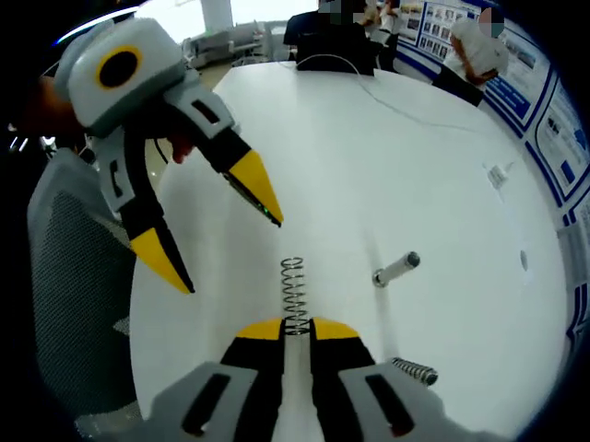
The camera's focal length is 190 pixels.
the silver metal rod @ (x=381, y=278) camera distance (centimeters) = 15
